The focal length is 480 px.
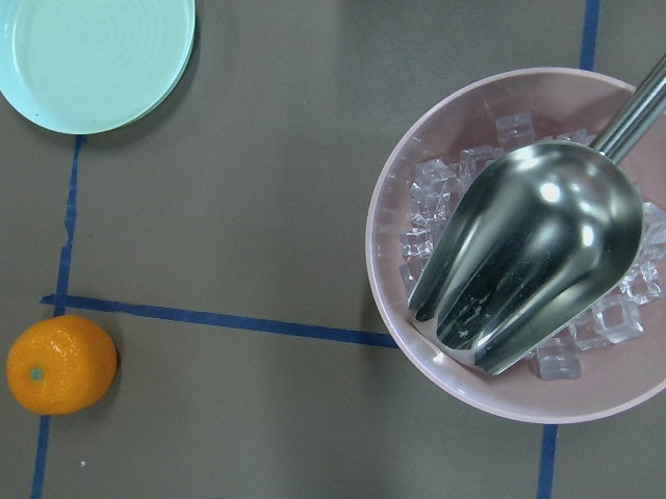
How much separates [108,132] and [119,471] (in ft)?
0.935

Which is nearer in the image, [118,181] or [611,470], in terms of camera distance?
[611,470]

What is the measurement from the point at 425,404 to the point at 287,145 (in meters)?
0.233

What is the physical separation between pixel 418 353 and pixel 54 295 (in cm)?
31.6

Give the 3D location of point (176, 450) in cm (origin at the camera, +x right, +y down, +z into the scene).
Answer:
(-12.9, 16.6, 39.2)

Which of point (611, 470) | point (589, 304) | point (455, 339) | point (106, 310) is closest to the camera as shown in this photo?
point (589, 304)

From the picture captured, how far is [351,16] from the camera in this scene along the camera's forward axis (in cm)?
39.0

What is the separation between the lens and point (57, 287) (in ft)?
1.350

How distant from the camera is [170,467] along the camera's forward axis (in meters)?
0.392

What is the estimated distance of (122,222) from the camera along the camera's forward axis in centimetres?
40.7

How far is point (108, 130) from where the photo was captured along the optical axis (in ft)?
1.299

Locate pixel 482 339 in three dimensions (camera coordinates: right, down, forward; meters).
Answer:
(0.093, 0.058, 0.302)

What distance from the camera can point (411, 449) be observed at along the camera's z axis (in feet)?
1.215

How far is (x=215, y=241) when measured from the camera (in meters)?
0.396

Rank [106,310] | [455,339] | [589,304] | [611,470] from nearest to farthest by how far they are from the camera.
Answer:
1. [589,304]
2. [455,339]
3. [611,470]
4. [106,310]

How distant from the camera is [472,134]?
330 millimetres

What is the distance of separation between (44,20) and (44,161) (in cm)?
12.5

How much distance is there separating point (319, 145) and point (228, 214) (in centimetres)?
9.4

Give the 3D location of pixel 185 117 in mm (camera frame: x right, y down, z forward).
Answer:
(-125, -109, 404)

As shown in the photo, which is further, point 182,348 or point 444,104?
point 182,348

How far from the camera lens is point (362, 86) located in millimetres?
387

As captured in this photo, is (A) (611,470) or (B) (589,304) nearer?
(B) (589,304)

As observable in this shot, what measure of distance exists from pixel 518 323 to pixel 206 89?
0.995ft
